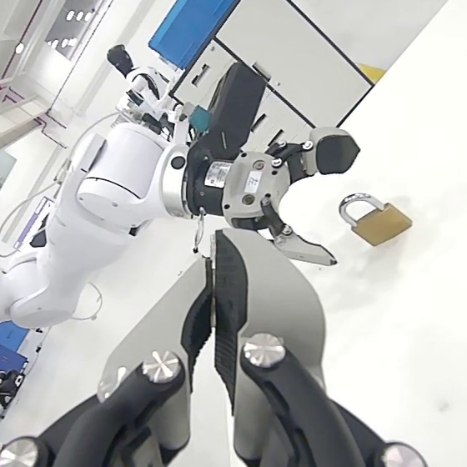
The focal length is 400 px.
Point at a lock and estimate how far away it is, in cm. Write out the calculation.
Location: (384, 222)
Opposite edges: (359, 236), (383, 204)
Apparent size = sqrt((383 - 359)^2 + (236 - 204)^2) = 40 px
Actual size: about 3.9 cm
Depth = focal length * actual size / apparent size = 400 * 3.9 / 40 = 39.0 cm
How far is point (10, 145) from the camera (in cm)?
573.0
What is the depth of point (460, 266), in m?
0.296
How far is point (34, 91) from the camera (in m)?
5.985
